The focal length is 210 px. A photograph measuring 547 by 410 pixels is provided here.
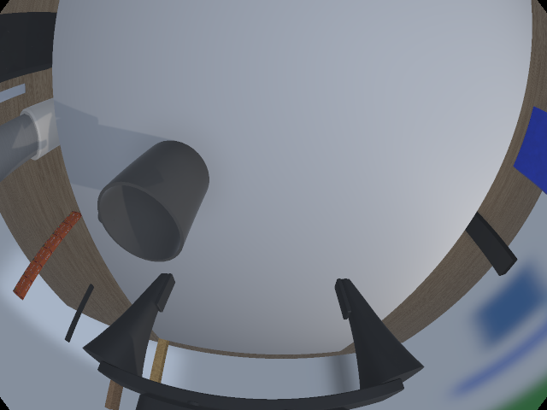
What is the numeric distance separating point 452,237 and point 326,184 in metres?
0.32

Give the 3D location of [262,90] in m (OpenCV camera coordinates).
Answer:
(-0.010, -0.109, 0.177)

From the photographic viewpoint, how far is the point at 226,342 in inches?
22.20

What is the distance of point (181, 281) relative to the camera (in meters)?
0.35

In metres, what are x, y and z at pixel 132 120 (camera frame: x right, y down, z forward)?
(-0.159, -0.095, 0.183)

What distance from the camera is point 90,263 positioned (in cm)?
173.3

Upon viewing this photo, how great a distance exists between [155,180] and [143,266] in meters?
0.28

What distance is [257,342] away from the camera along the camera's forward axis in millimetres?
562

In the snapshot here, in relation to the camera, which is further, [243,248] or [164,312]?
[164,312]

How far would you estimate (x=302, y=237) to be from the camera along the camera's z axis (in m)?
0.29

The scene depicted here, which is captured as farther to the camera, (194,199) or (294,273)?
(294,273)

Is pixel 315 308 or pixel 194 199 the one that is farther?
pixel 315 308

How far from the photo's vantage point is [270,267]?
1.065 feet

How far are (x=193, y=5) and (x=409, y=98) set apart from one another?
242 millimetres

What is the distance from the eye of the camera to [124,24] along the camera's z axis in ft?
0.38

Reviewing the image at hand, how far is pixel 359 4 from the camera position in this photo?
4.74 inches

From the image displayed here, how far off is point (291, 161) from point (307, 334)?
52.8 centimetres
